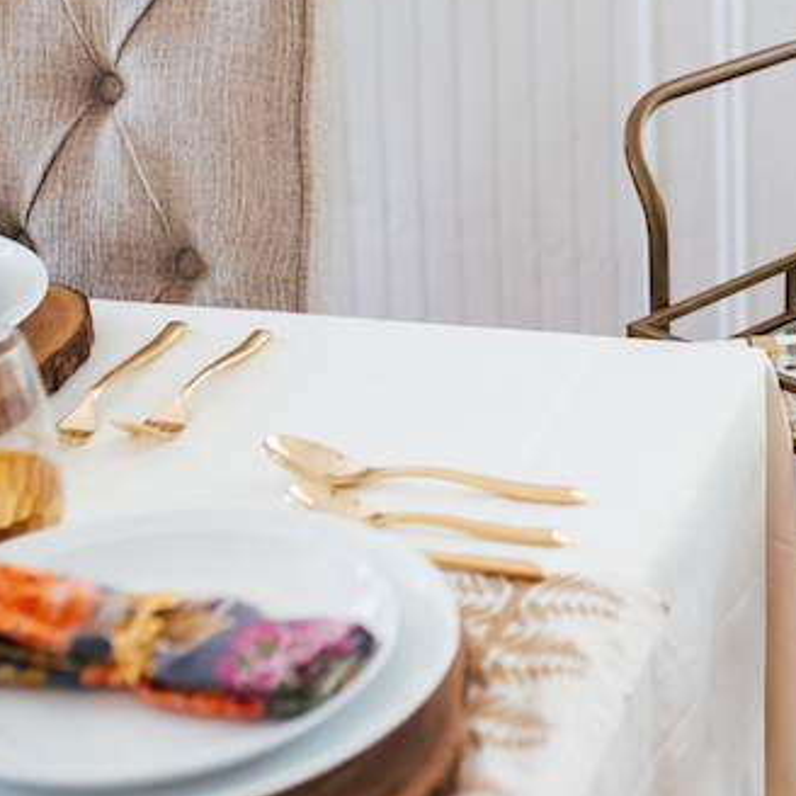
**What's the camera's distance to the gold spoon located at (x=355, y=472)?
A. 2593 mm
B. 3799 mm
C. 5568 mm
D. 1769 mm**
D

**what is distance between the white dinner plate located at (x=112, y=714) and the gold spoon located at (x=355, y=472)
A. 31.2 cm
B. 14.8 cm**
A

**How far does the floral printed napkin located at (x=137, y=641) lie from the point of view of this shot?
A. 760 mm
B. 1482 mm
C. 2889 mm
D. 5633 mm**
B

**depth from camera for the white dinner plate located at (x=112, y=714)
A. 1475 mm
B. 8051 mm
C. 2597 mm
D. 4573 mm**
A

